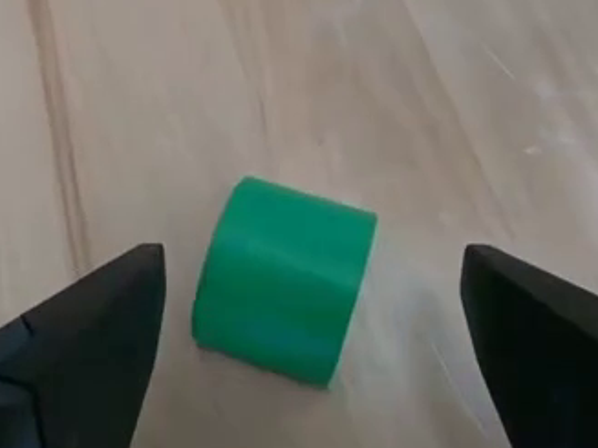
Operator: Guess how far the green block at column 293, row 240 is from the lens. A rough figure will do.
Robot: Approx. 11 centimeters.
